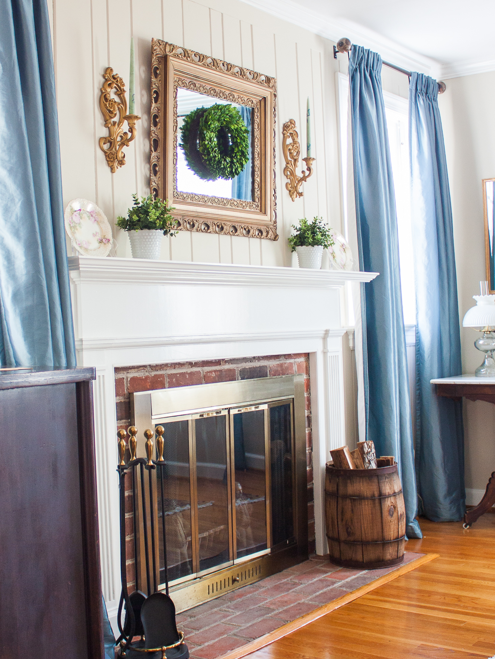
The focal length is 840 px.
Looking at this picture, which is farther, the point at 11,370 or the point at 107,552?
the point at 107,552

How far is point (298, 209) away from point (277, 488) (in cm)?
137

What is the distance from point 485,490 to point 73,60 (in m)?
3.64

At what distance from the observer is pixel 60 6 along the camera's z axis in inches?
119

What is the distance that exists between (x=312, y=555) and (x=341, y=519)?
1.25 ft

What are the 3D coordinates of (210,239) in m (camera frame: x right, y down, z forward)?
(-0.16, -0.39, 3.64)

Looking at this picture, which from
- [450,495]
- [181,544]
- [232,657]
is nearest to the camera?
[232,657]

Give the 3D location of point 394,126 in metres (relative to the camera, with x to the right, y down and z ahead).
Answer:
(0.90, -1.24, 5.24)

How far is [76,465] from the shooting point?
90.9 inches

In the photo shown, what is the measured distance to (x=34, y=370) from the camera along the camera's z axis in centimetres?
225

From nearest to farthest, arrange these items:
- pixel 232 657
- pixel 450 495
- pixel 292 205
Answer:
pixel 232 657, pixel 292 205, pixel 450 495

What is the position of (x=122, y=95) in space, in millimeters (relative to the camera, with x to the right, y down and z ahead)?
(-476, -890, 3218)

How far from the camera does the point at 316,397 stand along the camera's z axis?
419cm

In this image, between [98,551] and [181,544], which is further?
[181,544]

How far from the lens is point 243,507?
3724 mm

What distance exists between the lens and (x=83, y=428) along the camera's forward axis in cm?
233

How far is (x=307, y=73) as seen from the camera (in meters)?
4.34

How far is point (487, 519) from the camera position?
501 centimetres

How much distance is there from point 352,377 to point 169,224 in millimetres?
1708

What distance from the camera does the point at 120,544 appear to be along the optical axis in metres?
3.00

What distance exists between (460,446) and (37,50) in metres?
3.52

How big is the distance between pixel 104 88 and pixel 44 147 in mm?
531

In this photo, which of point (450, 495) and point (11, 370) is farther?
point (450, 495)
